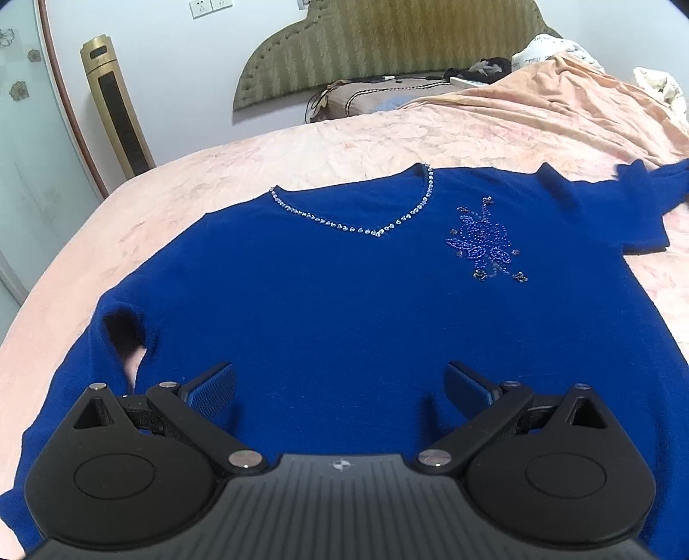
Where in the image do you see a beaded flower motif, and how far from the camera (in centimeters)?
[484,241], 25.8 centimeters

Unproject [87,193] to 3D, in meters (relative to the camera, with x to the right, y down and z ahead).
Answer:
(-1.117, -0.412, 1.049)

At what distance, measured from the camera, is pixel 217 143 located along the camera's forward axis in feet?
4.127

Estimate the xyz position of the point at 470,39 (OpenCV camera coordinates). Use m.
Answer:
(0.648, -1.239, 1.171)

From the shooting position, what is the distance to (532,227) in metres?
0.260

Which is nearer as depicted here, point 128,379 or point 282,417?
point 282,417

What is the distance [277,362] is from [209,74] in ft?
4.465

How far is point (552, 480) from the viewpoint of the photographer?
1.79 inches

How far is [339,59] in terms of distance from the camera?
113.8cm

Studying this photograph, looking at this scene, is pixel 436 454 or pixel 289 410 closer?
pixel 436 454

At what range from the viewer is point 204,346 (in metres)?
0.219

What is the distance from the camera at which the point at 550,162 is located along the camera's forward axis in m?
0.353

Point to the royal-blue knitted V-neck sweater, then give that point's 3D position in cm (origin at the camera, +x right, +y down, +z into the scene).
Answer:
(344, 310), at (0.2, 1.6, 22.7)

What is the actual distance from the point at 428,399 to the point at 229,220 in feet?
0.919

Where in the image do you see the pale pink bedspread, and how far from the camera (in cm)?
(301, 147), 51.3 cm

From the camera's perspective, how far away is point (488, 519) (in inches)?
1.60

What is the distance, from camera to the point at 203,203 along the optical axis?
1.356 ft

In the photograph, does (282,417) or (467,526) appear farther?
(282,417)

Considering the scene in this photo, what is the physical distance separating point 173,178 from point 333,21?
1.061m

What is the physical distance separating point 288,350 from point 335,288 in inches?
2.39
